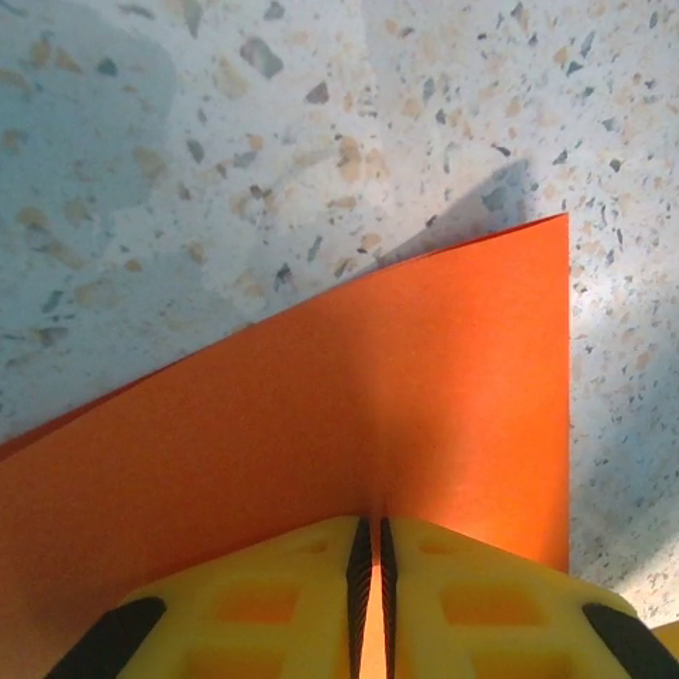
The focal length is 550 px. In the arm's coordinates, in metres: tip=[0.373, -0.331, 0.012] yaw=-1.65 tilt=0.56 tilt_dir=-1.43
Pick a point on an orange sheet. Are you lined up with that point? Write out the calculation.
Orange sheet: at (408, 392)
Spot straight below the gripper: (372, 541)
Error right in the image ~ 0.006 m
Error up in the image ~ 0.027 m
Image right, in the arm's axes = (cos(yaw), sin(yaw)) = (cos(-1.65), sin(-1.65)) = (-0.079, -0.997)
Image up, in the arm's axes = (-sin(yaw), cos(yaw)) = (0.997, -0.079)
Move = error right * image right + error up * image up = 0.006 * (-0.079, -0.997) + 0.027 * (0.997, -0.079) = (0.026, -0.008) m
Target = tip + move = (0.373, -0.331) + (0.026, -0.008) = (0.399, -0.339) m
Distance to move = sqrt(0.026**2 + (-0.008)**2) = 0.027 m
Lined up (within 0.02 m)? 0.027 >= 0.02, so no
